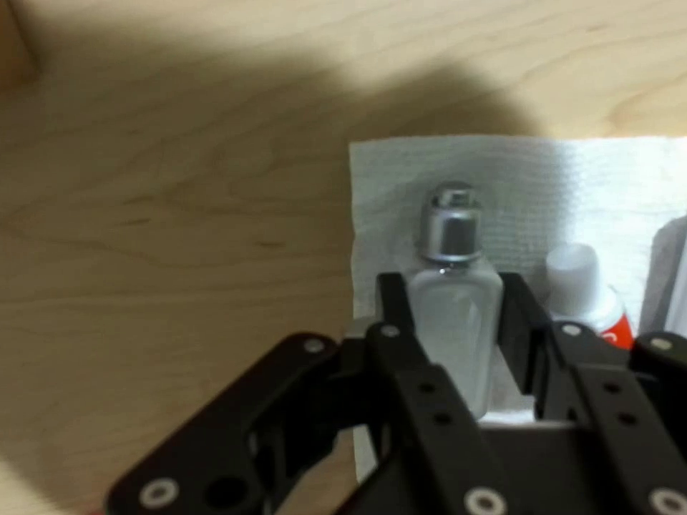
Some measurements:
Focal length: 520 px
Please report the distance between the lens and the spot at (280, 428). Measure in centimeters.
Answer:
10.0
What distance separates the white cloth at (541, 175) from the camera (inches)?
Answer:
6.5
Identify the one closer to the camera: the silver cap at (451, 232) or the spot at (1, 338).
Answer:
silver cap at (451, 232)
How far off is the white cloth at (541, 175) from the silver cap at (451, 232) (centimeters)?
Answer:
3.7
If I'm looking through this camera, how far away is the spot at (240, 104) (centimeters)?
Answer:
15.2
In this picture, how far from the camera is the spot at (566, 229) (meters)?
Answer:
0.175
